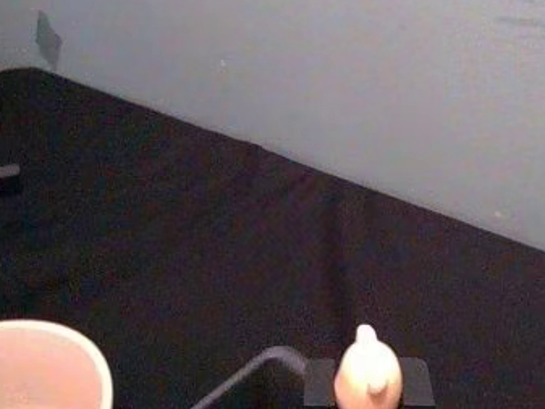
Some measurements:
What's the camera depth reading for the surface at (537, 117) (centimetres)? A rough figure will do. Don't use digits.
Forty centimetres
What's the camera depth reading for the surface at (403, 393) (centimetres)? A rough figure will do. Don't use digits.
Fourteen centimetres
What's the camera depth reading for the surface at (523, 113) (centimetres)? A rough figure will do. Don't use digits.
Forty-one centimetres
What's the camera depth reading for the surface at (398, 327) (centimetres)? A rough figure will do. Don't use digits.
Thirty-nine centimetres
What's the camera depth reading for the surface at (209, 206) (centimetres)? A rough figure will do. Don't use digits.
Fifty-three centimetres
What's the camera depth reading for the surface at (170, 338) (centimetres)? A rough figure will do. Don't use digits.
Forty-one centimetres
